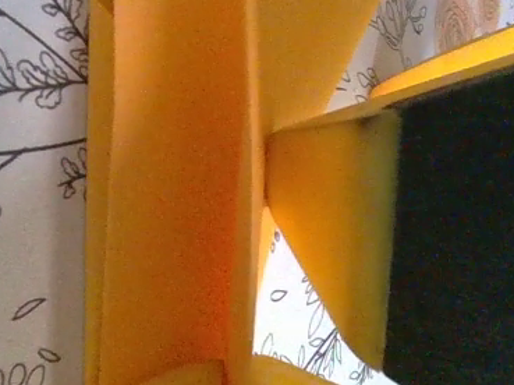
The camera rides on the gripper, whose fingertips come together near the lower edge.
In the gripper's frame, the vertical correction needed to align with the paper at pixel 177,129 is 0.042 meters up.
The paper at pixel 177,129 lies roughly 0.045 meters from the fingertips.
